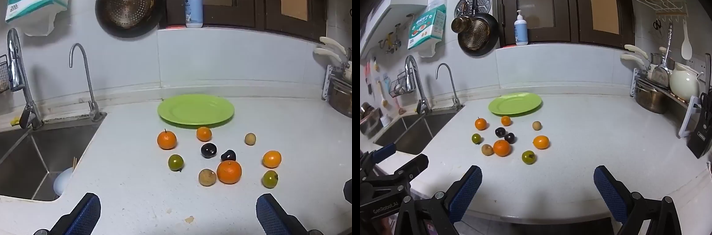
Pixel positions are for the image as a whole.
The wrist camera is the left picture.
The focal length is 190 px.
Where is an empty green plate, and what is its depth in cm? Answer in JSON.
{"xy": [196, 110], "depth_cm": 55.3}
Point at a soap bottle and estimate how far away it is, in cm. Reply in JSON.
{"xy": [193, 5], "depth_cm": 49.6}
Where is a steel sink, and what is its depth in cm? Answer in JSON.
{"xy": [17, 159], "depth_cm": 47.6}
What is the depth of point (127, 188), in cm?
30.4
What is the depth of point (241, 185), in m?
0.30
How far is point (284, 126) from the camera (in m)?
0.46
